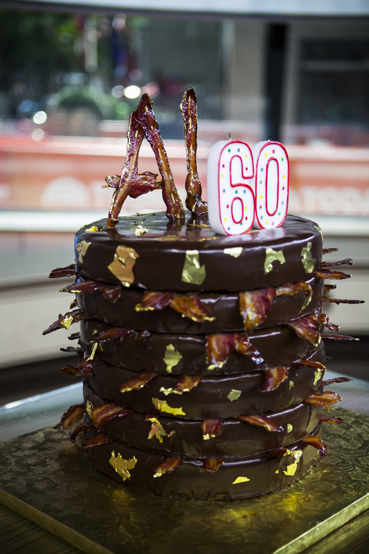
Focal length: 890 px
The layered chocolate cake near (197, 341) is at a depth of 708mm.
Taking its longest dimension, the gold leaf flake near (124, 264) measures about 31mm.
In reality, the gold leaf flake near (124, 264) is 21mm wide.
Edge to edge, the number candle near (230, 188) spans 35mm.
From one end to the other, the candied bacon strip near (127, 165) is roughly 119mm.
The layered chocolate cake near (197, 341) has a width of 242mm.
